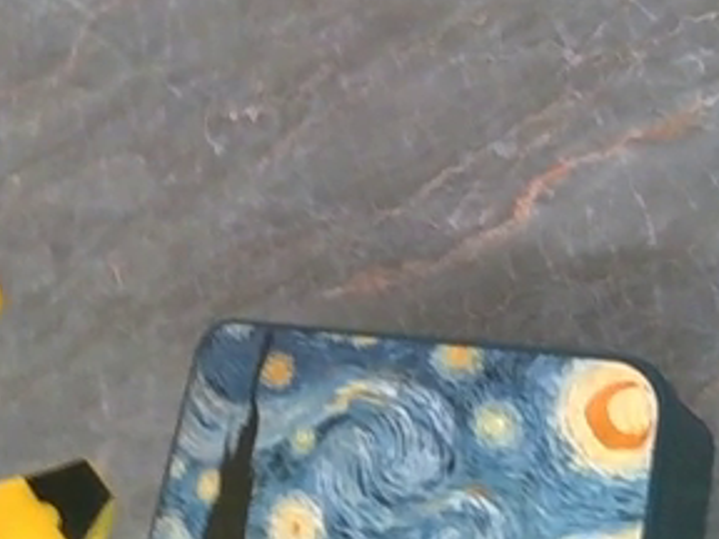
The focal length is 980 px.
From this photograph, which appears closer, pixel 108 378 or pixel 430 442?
pixel 430 442

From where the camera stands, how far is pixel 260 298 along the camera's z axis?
45.6 cm

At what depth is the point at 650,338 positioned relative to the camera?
359mm

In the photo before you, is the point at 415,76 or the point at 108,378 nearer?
the point at 415,76

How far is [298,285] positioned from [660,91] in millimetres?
177

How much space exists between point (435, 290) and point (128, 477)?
0.174 metres

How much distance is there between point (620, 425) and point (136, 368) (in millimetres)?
273

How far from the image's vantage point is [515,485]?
0.288 meters

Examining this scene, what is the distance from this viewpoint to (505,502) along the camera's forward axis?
0.288m

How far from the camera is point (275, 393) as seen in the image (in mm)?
341

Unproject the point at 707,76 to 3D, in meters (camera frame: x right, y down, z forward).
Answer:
(0.135, -0.075, 0.380)

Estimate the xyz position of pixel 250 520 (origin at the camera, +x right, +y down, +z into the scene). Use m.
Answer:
(-0.037, 0.084, 0.330)

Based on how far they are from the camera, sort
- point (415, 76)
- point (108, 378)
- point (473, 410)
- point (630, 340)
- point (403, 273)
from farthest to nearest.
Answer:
point (108, 378) → point (415, 76) → point (403, 273) → point (630, 340) → point (473, 410)

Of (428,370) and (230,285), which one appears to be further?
(230,285)

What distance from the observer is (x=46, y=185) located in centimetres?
56.2

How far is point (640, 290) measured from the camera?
366mm

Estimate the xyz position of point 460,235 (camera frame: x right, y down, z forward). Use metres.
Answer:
(0.042, -0.014, 0.413)

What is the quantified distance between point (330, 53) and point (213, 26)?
0.289 ft

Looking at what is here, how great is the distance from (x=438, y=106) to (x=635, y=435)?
0.209 meters

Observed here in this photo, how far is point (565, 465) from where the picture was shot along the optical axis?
0.282 m

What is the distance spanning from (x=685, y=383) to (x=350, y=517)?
0.423 ft

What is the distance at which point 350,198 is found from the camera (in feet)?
1.471

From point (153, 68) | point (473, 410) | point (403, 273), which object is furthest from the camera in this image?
point (153, 68)
